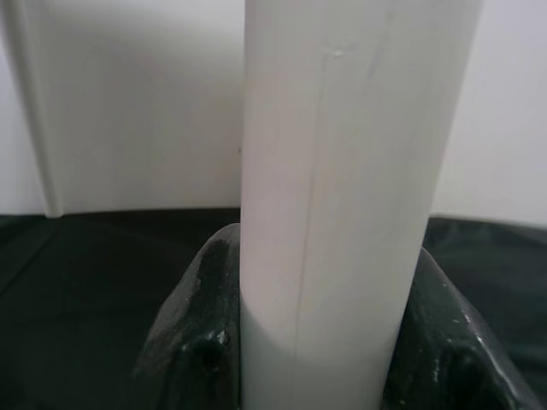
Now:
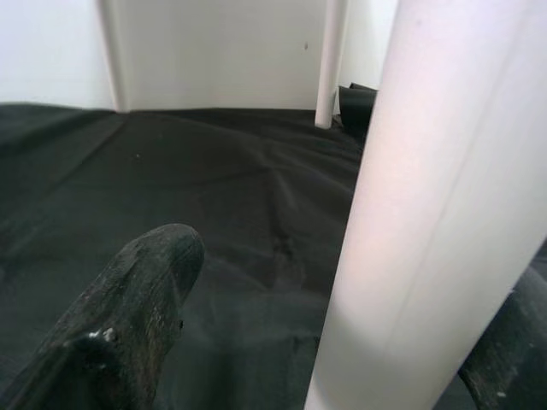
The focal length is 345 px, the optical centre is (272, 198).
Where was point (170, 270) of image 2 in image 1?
on the gripper
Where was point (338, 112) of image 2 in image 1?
hidden
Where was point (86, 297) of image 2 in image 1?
on the gripper
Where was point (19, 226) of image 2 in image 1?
out of view
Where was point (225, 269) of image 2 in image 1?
out of view
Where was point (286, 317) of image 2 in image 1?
out of view
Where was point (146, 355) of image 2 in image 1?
on the gripper
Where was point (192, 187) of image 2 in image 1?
[119, 320]
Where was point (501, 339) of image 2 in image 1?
on the gripper
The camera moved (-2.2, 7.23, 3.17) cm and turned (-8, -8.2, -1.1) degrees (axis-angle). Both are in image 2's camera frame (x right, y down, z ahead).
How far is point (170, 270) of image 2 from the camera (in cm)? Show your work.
In image 1: it moves with the camera, so can't triangulate
Depth ≈ 7.4 cm
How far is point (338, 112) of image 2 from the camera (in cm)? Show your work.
In image 1: hidden, so can't triangulate
Depth ≈ 56.0 cm
